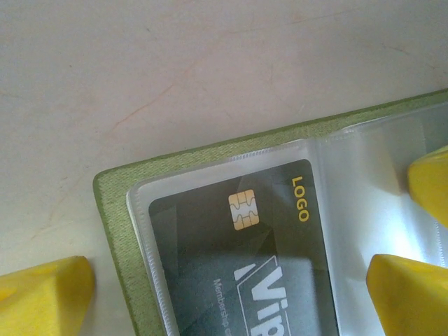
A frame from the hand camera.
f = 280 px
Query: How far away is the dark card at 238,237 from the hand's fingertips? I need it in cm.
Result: My estimate: 1.6 cm.
